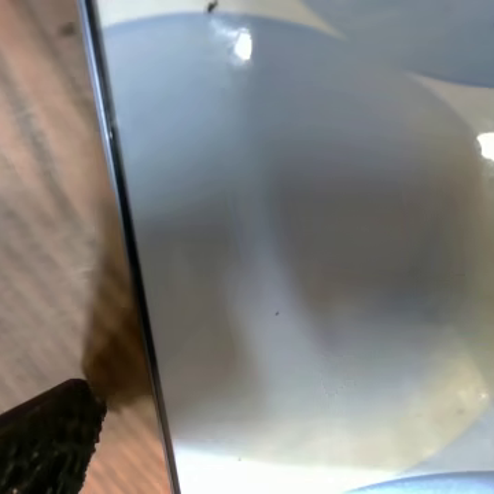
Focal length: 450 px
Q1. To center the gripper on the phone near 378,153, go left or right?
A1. Right

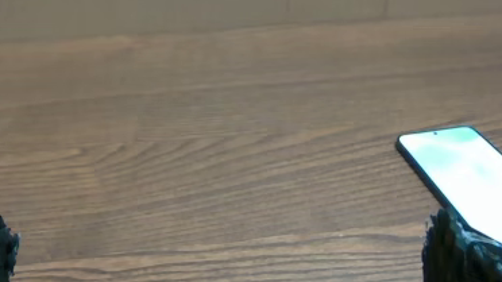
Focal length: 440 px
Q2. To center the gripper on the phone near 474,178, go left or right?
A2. Right

